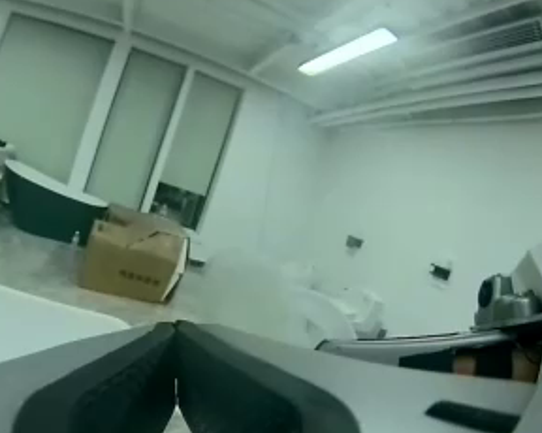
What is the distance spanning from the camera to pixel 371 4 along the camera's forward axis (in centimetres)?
195.4

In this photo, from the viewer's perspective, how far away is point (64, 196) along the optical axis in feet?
7.526

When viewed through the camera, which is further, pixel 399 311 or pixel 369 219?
pixel 369 219

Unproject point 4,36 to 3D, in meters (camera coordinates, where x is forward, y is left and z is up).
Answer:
(2.096, 3.205, 2.336)

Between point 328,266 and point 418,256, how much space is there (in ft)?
3.933

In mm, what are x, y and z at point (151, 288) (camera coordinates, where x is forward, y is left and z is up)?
(2181, 943, -623)

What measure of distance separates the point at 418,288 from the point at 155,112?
138.94 inches

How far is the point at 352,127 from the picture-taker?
4066 millimetres

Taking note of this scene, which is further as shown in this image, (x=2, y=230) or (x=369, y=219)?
(x=369, y=219)

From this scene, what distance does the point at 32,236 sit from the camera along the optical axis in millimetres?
2197

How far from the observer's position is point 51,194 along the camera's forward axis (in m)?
2.217

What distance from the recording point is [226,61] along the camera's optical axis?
10.997ft

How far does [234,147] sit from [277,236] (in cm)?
141.1

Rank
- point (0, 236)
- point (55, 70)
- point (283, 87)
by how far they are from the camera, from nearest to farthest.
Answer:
point (0, 236) < point (55, 70) < point (283, 87)

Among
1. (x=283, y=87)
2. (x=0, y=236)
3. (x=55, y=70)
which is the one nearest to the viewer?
(x=0, y=236)

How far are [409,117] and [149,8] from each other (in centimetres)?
321.8

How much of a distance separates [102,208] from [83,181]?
28.74 inches

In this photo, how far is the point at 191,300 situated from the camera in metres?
2.631

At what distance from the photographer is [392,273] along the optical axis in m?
3.052

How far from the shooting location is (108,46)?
9.224ft

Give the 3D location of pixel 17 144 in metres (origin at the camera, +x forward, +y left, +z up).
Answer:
(2.486, 3.051, 0.871)

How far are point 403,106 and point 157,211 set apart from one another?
3135 mm

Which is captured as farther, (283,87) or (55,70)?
(283,87)
